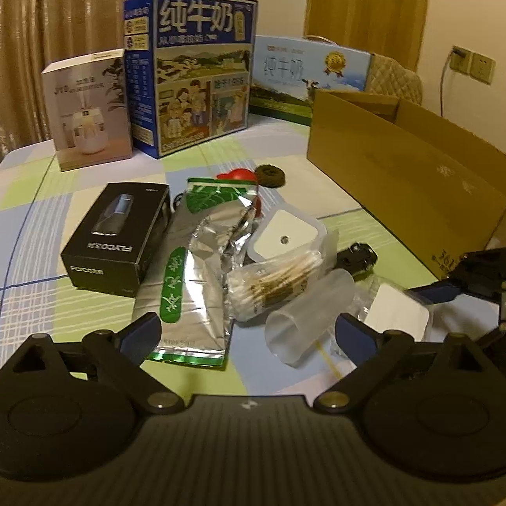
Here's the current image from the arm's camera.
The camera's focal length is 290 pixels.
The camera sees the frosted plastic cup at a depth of 19.5 cm.
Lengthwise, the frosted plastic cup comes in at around 8.6 cm.
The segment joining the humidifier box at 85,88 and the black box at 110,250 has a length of 29.2 cm.
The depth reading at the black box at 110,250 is 23.2 cm.
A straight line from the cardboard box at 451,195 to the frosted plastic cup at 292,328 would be 21.0 cm long.
